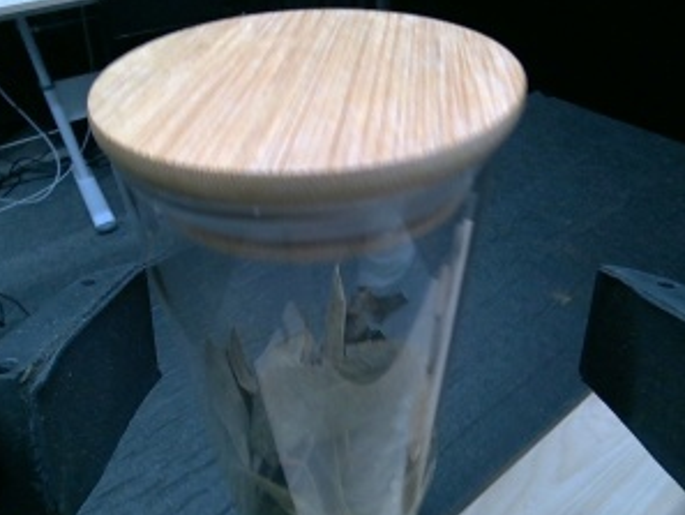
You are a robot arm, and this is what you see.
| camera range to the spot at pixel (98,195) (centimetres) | 181.1 |
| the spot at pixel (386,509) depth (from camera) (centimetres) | 13.2 |
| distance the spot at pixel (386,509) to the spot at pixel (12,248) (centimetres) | 185.2 |
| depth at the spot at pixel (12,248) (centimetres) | 161.5 |
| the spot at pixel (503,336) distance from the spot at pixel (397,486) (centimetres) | 12.6 |
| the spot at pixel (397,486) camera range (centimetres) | 13.2 |
